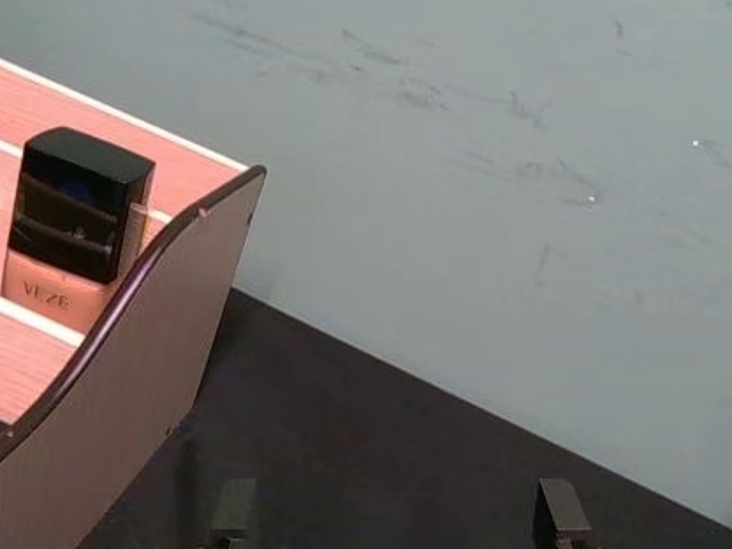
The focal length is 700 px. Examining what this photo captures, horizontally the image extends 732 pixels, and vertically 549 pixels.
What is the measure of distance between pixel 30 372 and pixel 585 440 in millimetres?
370

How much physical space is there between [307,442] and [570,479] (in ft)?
0.560

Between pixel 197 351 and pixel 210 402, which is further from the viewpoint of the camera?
pixel 210 402

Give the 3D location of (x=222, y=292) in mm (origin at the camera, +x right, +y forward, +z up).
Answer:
(-66, 319, -9)

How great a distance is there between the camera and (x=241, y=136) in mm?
459

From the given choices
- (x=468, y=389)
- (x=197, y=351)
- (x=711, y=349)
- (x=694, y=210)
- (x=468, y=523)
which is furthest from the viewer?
(x=468, y=389)

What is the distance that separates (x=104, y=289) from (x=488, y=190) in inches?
10.12

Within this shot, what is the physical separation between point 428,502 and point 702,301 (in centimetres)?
20.8

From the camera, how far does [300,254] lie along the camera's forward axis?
1.569 feet

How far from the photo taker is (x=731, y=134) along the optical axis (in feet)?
1.251

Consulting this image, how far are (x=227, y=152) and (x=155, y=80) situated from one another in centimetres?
6.7

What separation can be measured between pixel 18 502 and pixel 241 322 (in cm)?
25.0

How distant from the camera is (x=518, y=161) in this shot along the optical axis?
41.7 cm

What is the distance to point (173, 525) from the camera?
0.953 ft

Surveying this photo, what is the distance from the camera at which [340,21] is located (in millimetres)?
417

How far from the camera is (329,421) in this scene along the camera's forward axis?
0.386 m

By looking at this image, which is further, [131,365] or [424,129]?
[424,129]

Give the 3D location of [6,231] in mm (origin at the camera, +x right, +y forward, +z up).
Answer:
(-143, 274, 17)

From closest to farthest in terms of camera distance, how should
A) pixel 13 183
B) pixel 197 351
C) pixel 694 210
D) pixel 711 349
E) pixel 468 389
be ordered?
1. pixel 13 183
2. pixel 197 351
3. pixel 694 210
4. pixel 711 349
5. pixel 468 389

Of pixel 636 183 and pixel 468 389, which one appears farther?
pixel 468 389

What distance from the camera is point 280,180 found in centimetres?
46.3

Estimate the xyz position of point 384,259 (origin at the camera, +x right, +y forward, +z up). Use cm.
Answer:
(1.2, 46.3, 1.0)

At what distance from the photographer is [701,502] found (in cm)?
46.4
